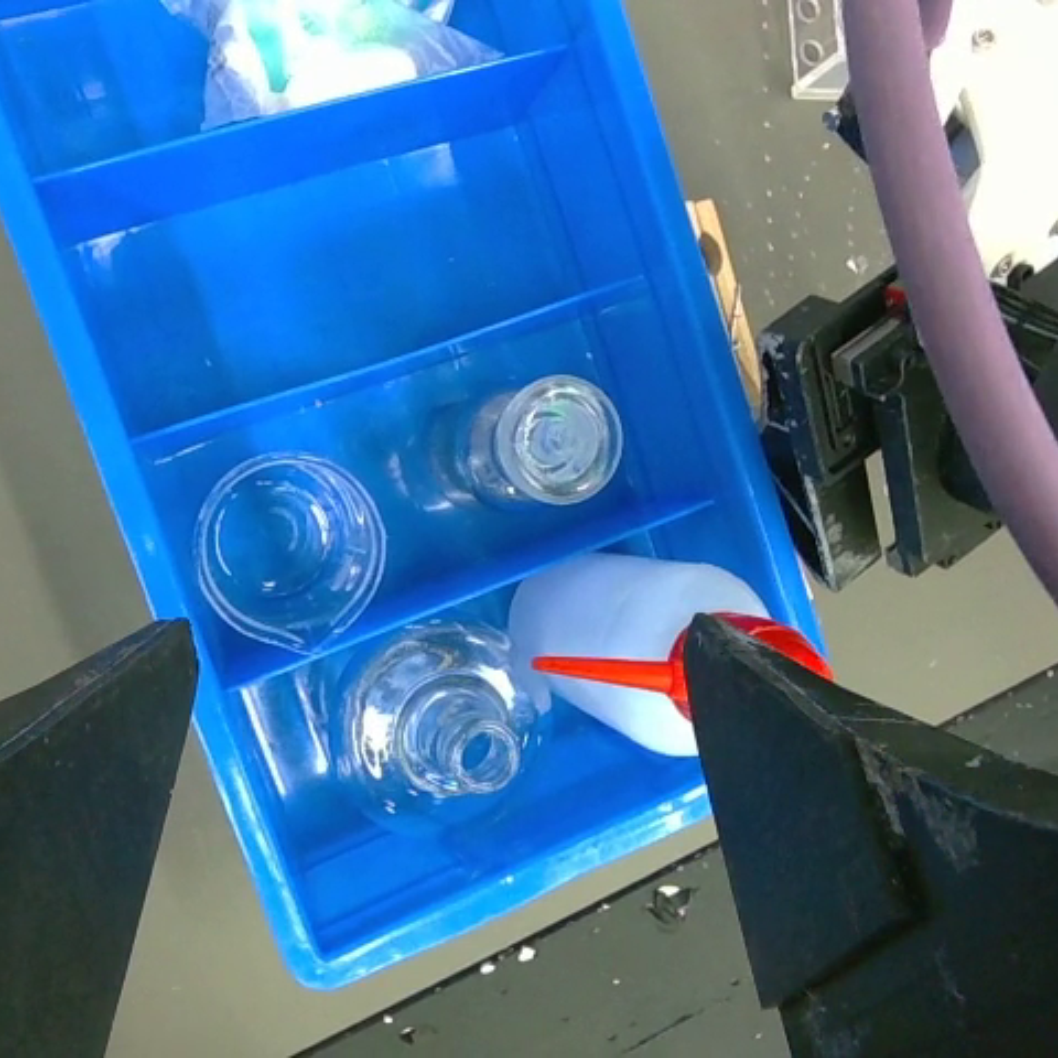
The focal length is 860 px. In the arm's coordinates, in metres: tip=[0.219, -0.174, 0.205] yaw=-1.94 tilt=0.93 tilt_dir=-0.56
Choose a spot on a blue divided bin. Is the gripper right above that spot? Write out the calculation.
Blue divided bin: at (318, 276)
Spot straight below the gripper: (341, 604)
Error right in the image ≈ -0.004 m
Error up in the image ≈ 0.123 m
Image right, in the arm's axes = (cos(yaw), sin(yaw)) = (cos(-1.94), sin(-1.94)) = (-0.361, -0.933)
Image up, in the arm's axes = (-sin(yaw), cos(yaw)) = (0.933, -0.361)
Move = error right × image right + error up × image up = -0.004 × (-0.361, -0.933) + 0.123 × (0.933, -0.361) = (0.116, -0.041) m
New position = tip + move = (0.219, -0.174) + (0.116, -0.041) = (0.335, -0.215) m
Distance to move = √(0.116² + (-0.041)²) = 0.123 m
Lined up (within 0.02 m)? 0.123 ≥ 0.02, so no
